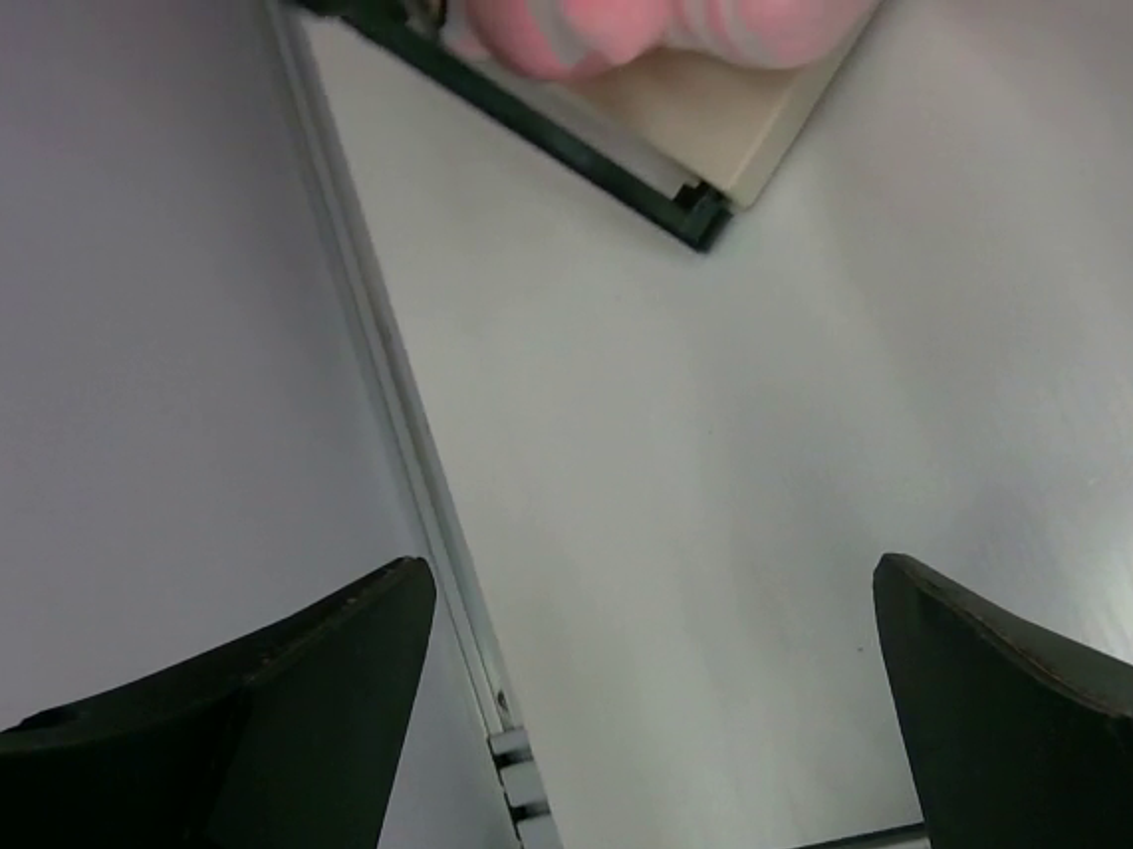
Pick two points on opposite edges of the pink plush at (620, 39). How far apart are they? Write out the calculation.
Actual span ≈ 14.6 cm
Opposite edges: (449, 39), (840, 39)
Apparent span = 840 − 449 = 391 px
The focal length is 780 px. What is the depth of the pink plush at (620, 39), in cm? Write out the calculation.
Distance from the camera = focal length × actual span / apparent span = 780 × 14.6 / 391 = 29.1 cm
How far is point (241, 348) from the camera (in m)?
0.45
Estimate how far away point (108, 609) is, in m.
0.34
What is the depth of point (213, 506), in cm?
39.7
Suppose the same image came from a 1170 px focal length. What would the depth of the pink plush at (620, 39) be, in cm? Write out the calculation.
Distance from the camera = focal length × actual span / apparent span = 1170 × 14.6 / 391 = 43.7 cm
